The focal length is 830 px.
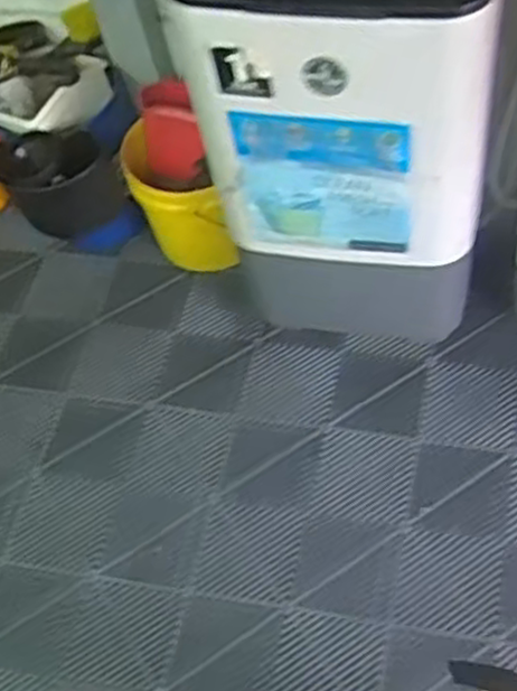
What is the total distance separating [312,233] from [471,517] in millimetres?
641

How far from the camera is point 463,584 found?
1.53 meters

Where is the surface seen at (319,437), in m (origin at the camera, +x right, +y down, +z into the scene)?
(0.130, 0.195, 1.738)

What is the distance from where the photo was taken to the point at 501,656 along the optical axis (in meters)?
1.41

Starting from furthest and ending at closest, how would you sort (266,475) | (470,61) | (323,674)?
1. (266,475)
2. (323,674)
3. (470,61)

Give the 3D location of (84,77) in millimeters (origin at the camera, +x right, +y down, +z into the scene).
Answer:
(-367, -568, 1880)

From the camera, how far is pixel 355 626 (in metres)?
1.51

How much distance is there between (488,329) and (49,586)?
1050 mm

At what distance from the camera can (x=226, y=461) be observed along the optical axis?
5.746ft

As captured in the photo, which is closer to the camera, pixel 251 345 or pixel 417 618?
pixel 417 618

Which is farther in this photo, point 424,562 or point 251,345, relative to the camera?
point 251,345

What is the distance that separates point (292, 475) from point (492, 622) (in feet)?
1.63

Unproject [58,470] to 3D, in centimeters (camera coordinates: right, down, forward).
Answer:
(-42.2, 27.0, 180.1)

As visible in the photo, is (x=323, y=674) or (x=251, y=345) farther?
(x=251, y=345)

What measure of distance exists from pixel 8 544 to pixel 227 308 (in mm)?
696

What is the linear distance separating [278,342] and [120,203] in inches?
20.07

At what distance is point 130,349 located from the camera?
1.95 m

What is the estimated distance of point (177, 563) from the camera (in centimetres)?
164.0

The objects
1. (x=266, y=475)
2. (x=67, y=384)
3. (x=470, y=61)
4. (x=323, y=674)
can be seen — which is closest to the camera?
(x=470, y=61)

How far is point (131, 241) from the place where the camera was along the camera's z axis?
208.8cm

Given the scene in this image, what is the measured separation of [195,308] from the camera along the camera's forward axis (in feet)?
6.46

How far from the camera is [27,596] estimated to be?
1.64 m

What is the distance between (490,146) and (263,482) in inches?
31.38
